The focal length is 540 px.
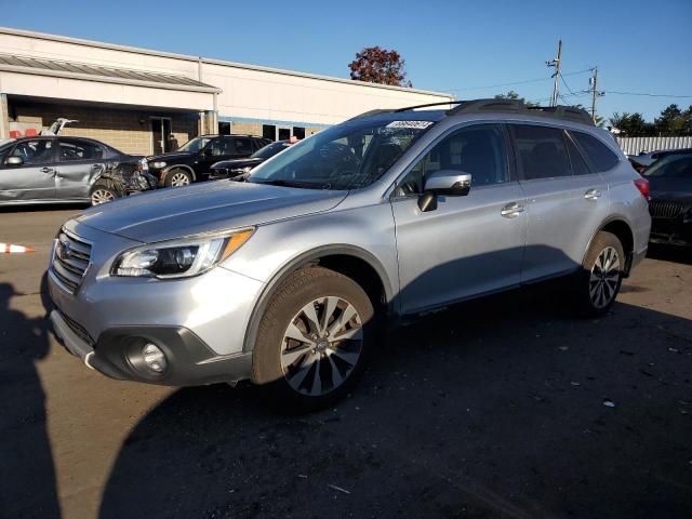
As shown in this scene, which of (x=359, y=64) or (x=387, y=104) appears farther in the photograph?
(x=359, y=64)

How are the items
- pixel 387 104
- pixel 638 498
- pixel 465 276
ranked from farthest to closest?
pixel 387 104
pixel 465 276
pixel 638 498

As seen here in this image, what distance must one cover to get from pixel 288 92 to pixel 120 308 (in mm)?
25042

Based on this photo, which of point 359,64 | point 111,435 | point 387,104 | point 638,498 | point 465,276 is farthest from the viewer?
point 359,64

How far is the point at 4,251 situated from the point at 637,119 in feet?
205

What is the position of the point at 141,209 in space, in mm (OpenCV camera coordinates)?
(-1218, -299, 3193)

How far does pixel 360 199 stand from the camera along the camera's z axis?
321 cm

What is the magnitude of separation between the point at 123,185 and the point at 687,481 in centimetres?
1134

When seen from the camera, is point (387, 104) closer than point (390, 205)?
No

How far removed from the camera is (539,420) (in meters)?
3.09

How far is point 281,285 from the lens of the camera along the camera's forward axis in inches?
112

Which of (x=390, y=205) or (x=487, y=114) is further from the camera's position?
(x=487, y=114)

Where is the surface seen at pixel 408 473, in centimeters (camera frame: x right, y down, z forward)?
(30, 102, 257)

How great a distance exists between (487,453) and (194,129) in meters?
23.4

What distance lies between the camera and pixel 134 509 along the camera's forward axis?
230 centimetres

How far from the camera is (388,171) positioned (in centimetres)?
338

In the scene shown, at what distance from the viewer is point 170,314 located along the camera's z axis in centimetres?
255

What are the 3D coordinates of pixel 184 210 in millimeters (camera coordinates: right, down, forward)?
(-917, -279, 3049)

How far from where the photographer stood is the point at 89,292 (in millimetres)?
2717

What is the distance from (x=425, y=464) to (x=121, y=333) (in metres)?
1.61

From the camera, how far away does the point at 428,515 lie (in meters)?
2.28

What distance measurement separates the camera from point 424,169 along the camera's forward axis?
3529 mm

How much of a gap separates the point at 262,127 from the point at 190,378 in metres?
24.3
